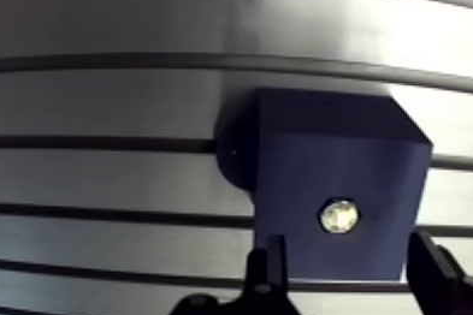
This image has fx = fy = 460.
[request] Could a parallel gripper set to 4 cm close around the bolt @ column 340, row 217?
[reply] Yes.
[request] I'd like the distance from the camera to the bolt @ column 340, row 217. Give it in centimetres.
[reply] 20.2 cm.
